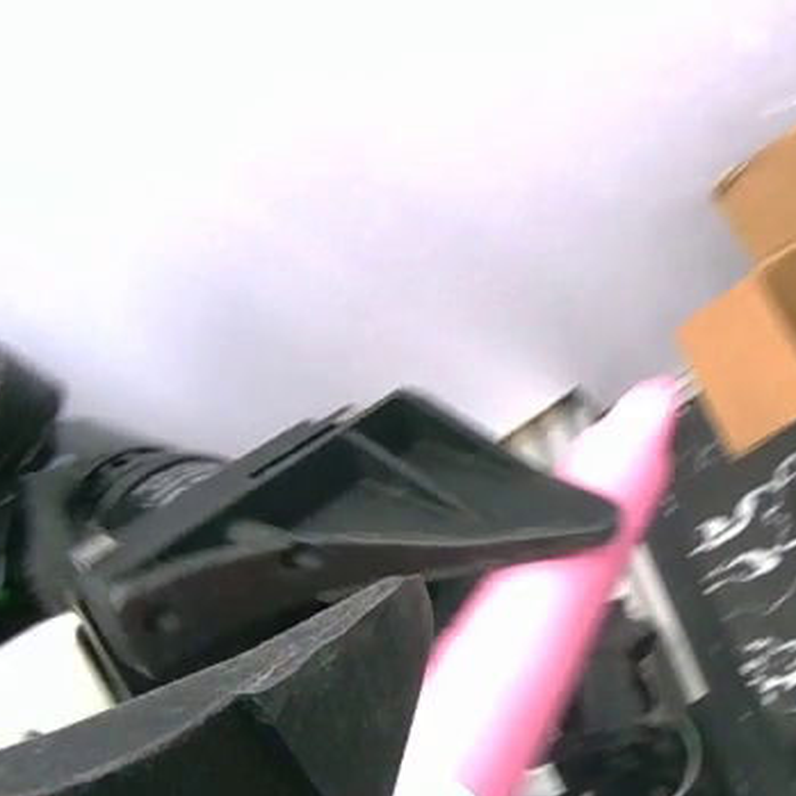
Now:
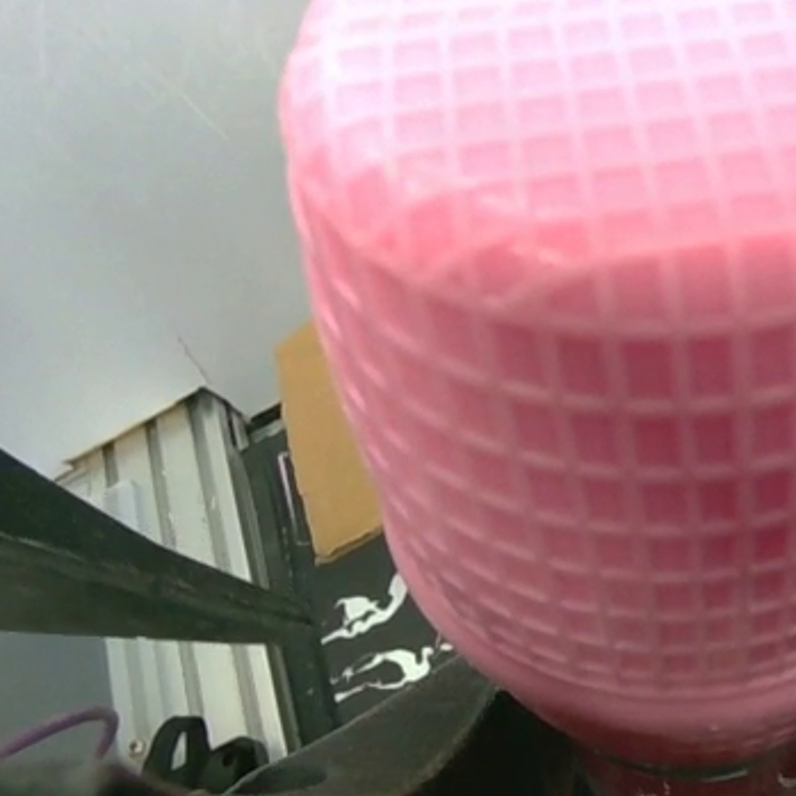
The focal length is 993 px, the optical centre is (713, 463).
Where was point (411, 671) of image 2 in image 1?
[764, 565]
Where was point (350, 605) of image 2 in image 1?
[709, 526]
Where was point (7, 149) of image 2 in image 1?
[491, 220]
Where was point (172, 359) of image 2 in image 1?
[546, 370]
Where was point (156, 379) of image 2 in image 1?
[536, 386]
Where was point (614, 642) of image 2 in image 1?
moved
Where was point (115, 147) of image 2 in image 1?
[551, 213]
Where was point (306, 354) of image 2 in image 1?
[700, 332]
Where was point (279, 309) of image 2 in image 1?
[631, 324]
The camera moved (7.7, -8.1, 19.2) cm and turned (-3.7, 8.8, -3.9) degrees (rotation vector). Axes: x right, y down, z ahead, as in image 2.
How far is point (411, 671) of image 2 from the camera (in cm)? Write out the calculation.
Same point in image 1: (764, 565)
Lens distortion: small
With the camera's turn undone = (764, 565) rotated by (3.7, -8.8, 3.9) degrees = (606, 499)
Parallax in x = 606 - 411 = 195 px
Pixels from centre = 606 - 713 = -107 px
Depth = (focal length * move right - pixels from centre * move ahead) / parallax = (993 * 7.7 - (-107) * 19.2) / 195 = (7646.1 - (-2054.4)) / 195 = 9700.5 / 195 = 49.7 cm
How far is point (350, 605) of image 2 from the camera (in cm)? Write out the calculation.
Same point in image 1: (709, 526)
Lens distortion: small
With the camera's turn undone = (709, 526) rotated by (3.7, -8.8, 3.9) degrees = (553, 456)
Parallax in x = 553 - 350 = 203 px
Pixels from centre = 553 - 713 = -160 px
Depth = (focal length * move right - pixels from centre * move ahead) / parallax = (993 * 7.7 - (-160) * 19.2) / 203 = (7646.1 - (-3072)) / 203 = 10718.1 / 203 = 52.8 cm
